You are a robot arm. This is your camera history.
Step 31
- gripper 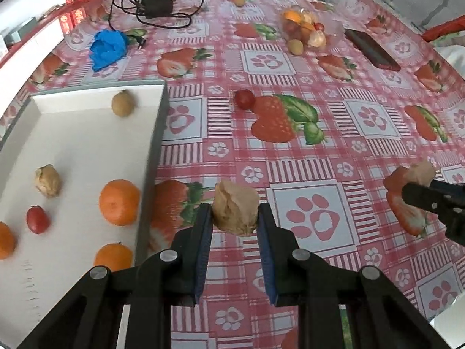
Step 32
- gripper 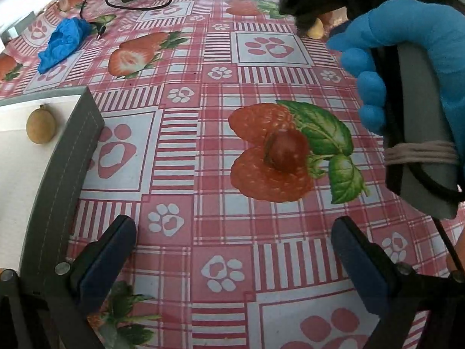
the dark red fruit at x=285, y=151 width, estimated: 2.7 cm.
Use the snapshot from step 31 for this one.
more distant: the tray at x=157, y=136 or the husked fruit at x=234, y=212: The tray.
